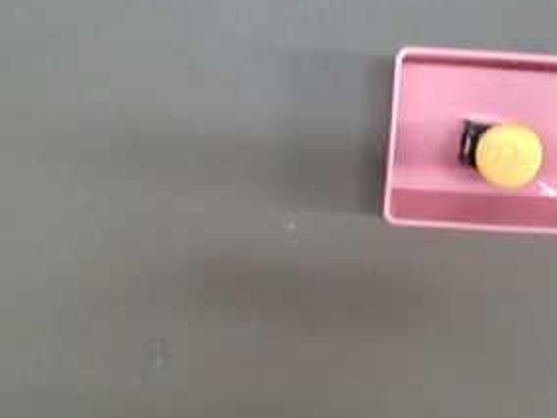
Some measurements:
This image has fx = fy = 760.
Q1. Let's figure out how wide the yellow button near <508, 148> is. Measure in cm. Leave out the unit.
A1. 3.9

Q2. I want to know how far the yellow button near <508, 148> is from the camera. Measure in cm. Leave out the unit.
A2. 45.1

